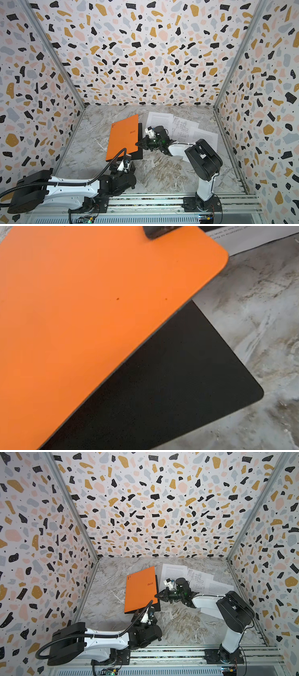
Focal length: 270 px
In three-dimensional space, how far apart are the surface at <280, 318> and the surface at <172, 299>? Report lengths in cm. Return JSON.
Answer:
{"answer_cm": 14}
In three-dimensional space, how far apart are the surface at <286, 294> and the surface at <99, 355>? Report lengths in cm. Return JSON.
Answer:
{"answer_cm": 17}
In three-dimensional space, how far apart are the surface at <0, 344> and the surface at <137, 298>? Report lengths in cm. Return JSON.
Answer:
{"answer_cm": 15}
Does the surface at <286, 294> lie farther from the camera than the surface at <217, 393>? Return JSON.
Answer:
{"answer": true}
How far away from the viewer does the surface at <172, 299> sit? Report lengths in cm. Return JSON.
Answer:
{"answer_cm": 11}
